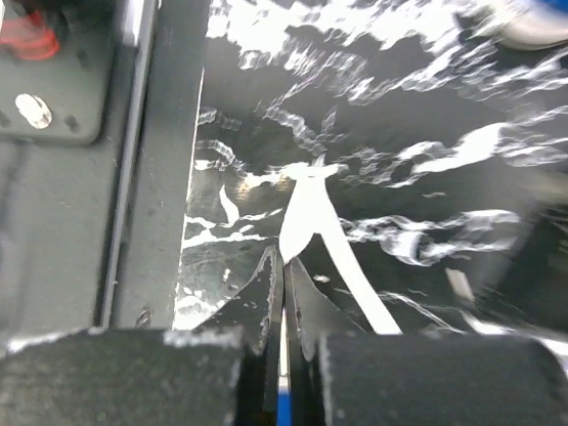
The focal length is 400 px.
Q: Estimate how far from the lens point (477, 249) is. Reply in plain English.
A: Point (477, 249) appears at a camera distance of 23.7 centimetres.
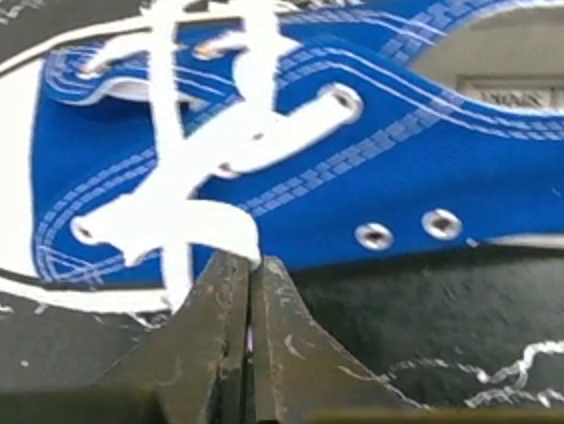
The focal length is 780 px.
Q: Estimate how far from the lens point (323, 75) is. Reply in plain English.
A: Point (323, 75) appears at a camera distance of 17.5 centimetres.
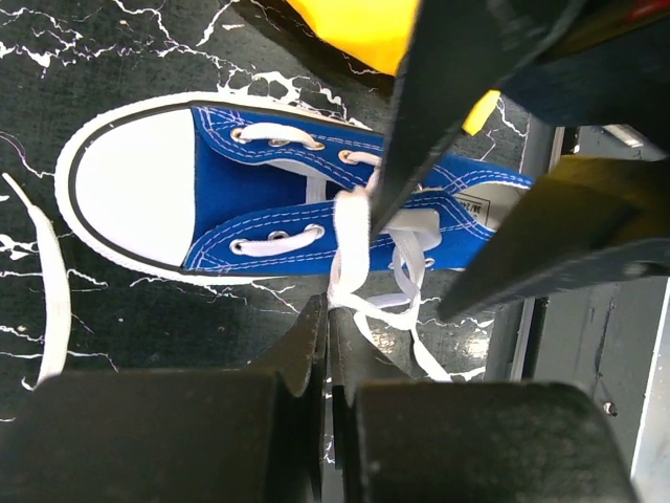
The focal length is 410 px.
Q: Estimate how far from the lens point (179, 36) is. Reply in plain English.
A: Point (179, 36) appears at a camera distance of 20.3 centimetres.
